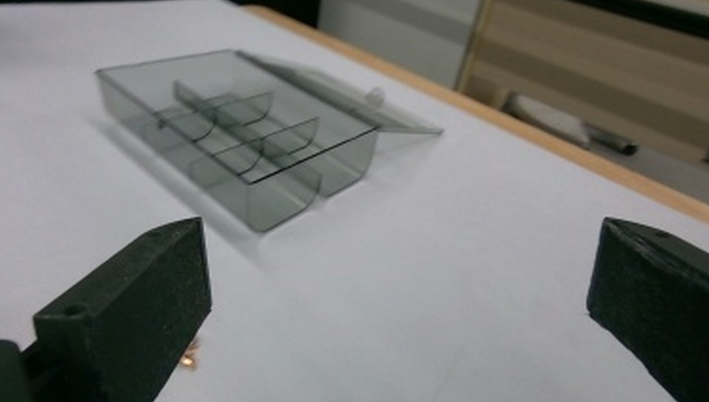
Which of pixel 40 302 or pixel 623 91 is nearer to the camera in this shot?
pixel 40 302

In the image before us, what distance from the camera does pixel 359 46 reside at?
5.473ft

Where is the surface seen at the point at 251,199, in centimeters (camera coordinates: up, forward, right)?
(0.1, 23.4, -5.8)

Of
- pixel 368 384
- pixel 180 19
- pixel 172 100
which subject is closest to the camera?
pixel 368 384

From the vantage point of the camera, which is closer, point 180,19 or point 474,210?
point 474,210

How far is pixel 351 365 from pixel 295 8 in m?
1.553

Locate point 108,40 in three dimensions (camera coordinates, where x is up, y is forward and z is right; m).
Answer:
(0.183, 0.472, -0.280)

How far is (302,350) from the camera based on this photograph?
0.202m

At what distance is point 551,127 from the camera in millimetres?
1786

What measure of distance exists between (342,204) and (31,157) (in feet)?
0.714

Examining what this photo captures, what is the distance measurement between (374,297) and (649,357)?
169 millimetres

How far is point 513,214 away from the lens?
0.323 meters

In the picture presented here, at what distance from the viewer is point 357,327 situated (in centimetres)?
21.7

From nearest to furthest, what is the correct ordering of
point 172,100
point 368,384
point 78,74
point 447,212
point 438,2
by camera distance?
1. point 368,384
2. point 447,212
3. point 172,100
4. point 78,74
5. point 438,2

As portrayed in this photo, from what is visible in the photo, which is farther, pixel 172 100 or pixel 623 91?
pixel 623 91

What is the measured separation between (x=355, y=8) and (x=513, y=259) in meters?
1.559

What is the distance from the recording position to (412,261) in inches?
10.34

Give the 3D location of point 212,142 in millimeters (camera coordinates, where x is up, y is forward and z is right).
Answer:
(47, 332, -114)

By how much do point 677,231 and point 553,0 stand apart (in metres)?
1.083

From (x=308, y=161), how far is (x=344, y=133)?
0.089 metres

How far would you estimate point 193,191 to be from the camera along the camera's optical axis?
0.283 metres

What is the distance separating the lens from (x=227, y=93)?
403 mm

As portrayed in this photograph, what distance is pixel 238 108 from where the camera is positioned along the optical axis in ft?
1.149
